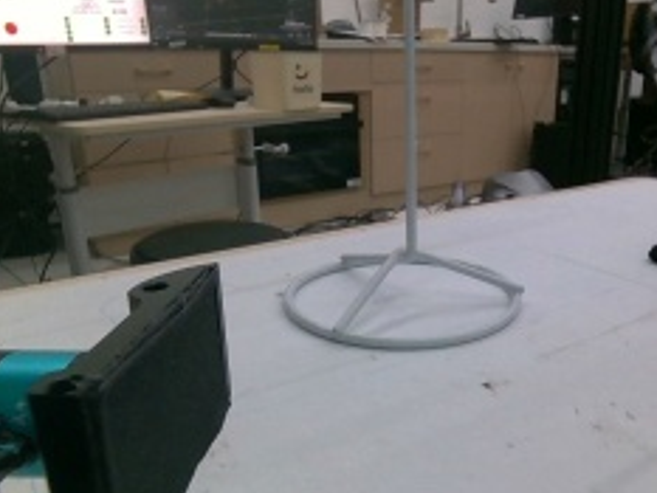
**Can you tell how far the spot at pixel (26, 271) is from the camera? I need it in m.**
approximately 2.44 meters

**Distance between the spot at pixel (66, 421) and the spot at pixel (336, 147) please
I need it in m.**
approximately 2.57 meters

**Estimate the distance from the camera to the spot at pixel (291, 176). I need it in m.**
approximately 2.53 meters

